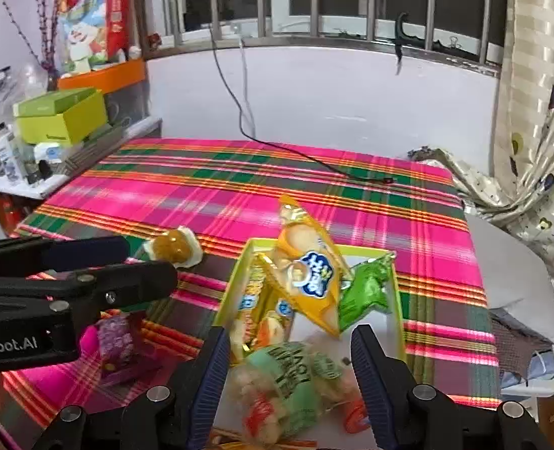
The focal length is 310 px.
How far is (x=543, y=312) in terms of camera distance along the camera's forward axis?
494mm

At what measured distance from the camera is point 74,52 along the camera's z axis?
68.0 centimetres

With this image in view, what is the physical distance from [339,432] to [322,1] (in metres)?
0.894

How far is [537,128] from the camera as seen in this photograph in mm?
484

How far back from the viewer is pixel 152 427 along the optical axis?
5.9 cm

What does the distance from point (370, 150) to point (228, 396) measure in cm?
71.7

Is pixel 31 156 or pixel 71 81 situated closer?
pixel 31 156

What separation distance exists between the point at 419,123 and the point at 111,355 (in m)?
0.778

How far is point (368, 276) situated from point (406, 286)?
0.079m

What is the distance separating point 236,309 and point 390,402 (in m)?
0.212

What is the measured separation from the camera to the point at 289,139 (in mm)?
851

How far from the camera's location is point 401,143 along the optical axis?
2.424 feet

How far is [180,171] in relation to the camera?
0.557 m

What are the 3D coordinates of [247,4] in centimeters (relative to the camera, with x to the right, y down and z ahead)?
(-8.8, -62.5, 70.9)

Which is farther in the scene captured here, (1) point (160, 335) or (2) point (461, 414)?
(1) point (160, 335)

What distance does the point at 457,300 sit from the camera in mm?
288

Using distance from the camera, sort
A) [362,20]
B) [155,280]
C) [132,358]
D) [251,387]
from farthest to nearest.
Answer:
1. [362,20]
2. [132,358]
3. [251,387]
4. [155,280]

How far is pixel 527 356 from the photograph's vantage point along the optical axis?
1.480 feet

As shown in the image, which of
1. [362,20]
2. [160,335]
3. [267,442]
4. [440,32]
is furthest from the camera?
[362,20]

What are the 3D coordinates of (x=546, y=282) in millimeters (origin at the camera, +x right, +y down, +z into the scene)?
(675, 126, 546)

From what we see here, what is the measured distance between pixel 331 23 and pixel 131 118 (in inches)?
26.09

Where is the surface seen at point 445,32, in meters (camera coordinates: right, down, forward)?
(0.411, -0.498, 0.583)

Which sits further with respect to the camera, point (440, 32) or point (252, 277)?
point (440, 32)
